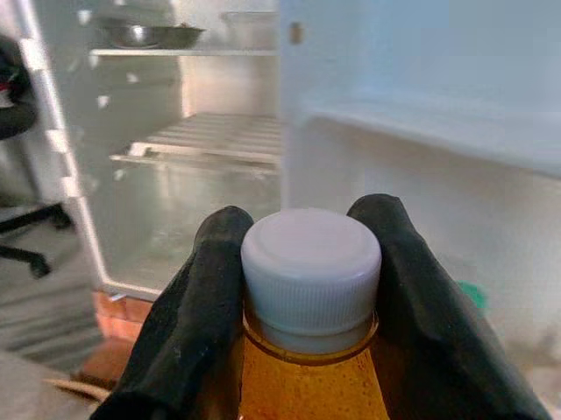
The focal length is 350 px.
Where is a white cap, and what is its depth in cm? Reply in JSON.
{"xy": [309, 268], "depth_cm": 6.4}
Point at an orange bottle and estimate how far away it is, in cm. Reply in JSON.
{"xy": [308, 382], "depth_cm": 7.2}
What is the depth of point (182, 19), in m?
0.720
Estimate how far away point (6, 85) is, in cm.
94.0
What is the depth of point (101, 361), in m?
0.701
